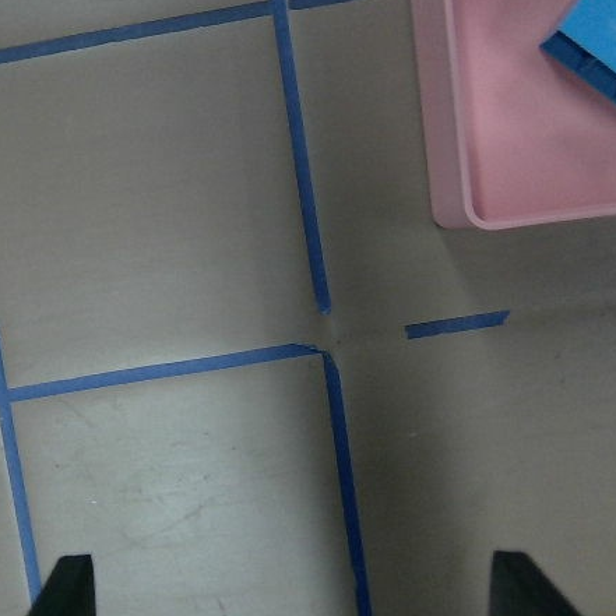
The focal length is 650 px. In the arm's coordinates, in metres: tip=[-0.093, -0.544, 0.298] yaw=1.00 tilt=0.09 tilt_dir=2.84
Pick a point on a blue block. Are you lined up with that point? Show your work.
Blue block: at (615, 44)
Where the gripper would land: (276, 396)
Gap right in the picture ≈ 0.216 m
Gap up in the picture ≈ 0.226 m
Picture right, in the arm's axes = (cos(yaw), sin(yaw)) = (cos(1.00), sin(1.00)) = (0.540, 0.841)
Picture up, in the arm's axes = (-sin(yaw), cos(yaw)) = (-0.841, 0.540)
Move = gap right * picture right + gap up * picture up = 0.216 * (0.540, 0.841) + 0.226 * (-0.841, 0.540) = (-0.073, 0.304) m
Target = tip + move = (-0.093, -0.544) + (-0.073, 0.304) = (-0.166, -0.240) m
Length of the move = sqrt((-0.073)^2 + 0.304^2) = 0.313 m
Lined up (within 0.02 m)? 0.313 >= 0.02, so no
